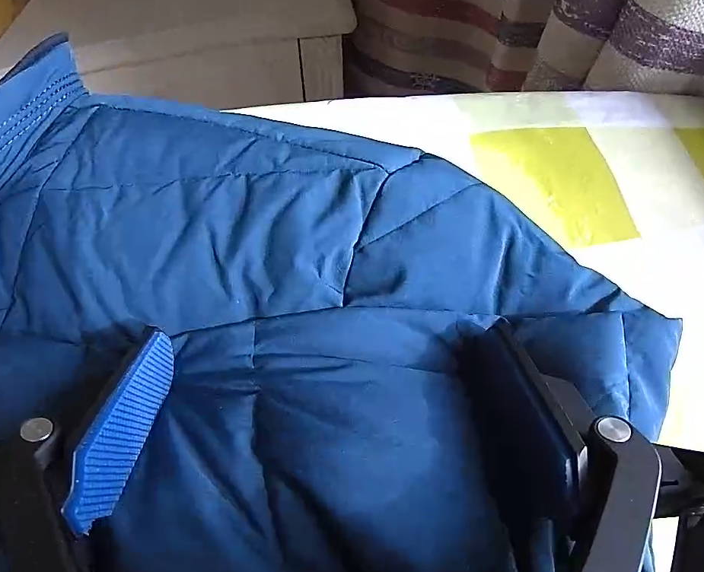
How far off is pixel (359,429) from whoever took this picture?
9.5 cm.

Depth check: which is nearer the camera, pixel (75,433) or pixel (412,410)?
Pixel (75,433).

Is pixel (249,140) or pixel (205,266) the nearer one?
Pixel (205,266).

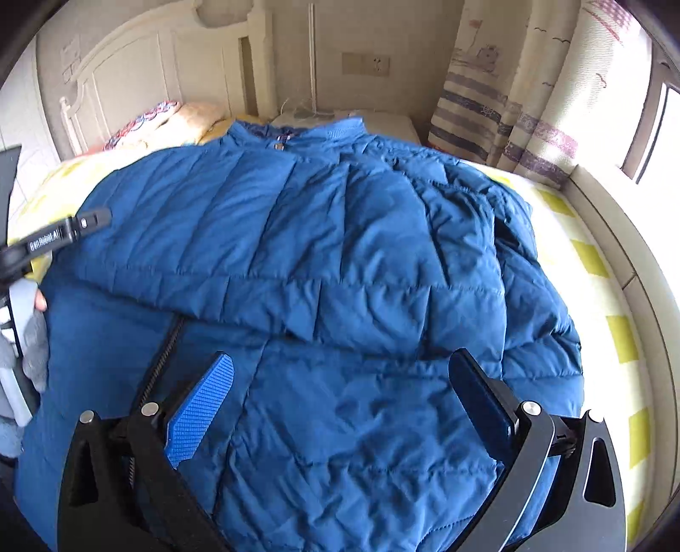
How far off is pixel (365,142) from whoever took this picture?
28.2 cm.

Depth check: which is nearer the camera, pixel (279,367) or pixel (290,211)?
Pixel (279,367).

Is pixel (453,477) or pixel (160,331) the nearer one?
Pixel (453,477).

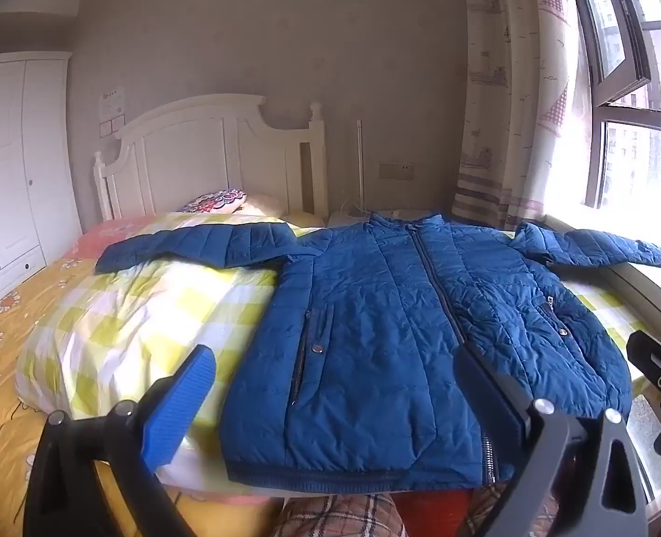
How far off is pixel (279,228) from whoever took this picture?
61.3 cm.

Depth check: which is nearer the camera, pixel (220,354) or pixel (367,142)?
Pixel (220,354).

